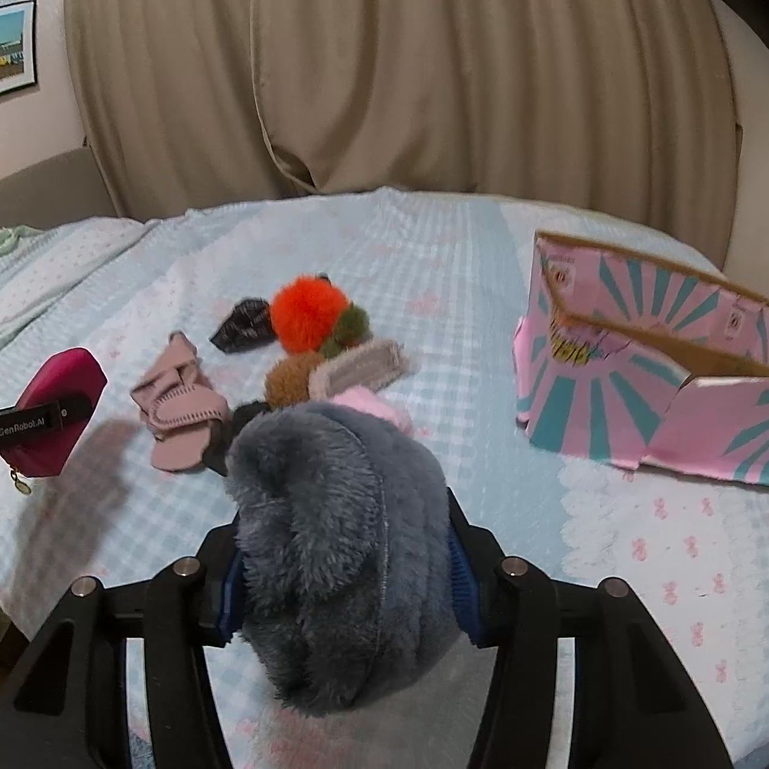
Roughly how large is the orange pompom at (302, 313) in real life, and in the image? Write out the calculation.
Real span ≈ 6.7 cm
Edge pixels: (281, 342), (327, 281)
Apparent span = sqrt((327 - 281)^2 + (342 - 281)^2) = 76 px
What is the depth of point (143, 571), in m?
0.18
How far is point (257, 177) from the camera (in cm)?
92.3
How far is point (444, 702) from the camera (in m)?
0.12
